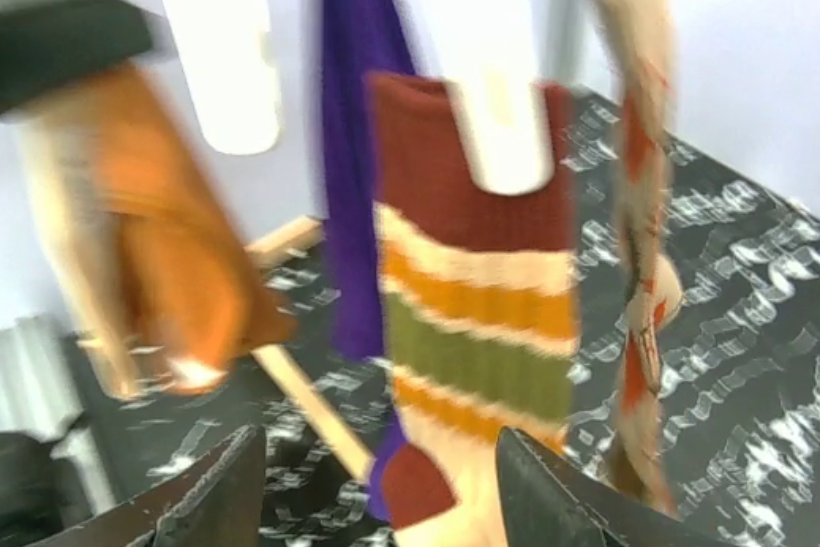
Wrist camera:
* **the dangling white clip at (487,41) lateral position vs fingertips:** Right 2.7 cm.
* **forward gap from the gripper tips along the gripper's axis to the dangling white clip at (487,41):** 7.9 cm.
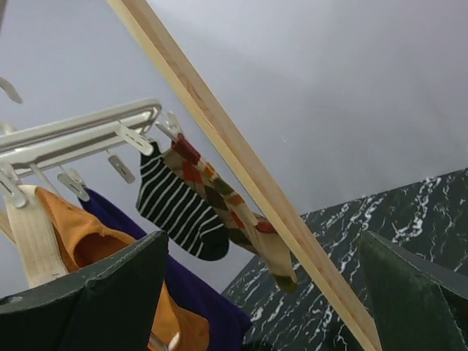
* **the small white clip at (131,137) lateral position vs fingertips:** Left 17.9 cm.
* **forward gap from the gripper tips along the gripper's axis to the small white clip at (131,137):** 26.9 cm.
